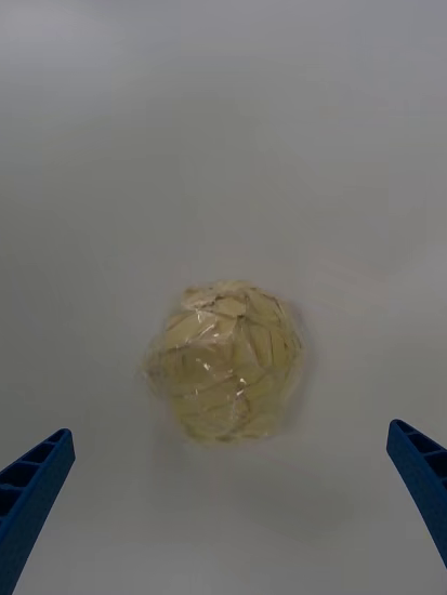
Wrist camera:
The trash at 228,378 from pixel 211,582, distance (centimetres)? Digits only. 11.3
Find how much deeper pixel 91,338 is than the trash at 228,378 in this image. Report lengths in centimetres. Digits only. 6.5
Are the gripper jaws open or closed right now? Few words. Open, nothing between the tips
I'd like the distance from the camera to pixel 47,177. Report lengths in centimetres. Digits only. 22.9
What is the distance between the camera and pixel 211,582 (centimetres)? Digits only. 19.0
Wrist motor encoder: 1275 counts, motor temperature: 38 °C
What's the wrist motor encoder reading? The wrist motor encoder reads 1275 counts.
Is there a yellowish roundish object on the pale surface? Yes, there's one sitting on the surface.
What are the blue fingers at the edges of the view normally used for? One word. Grasping
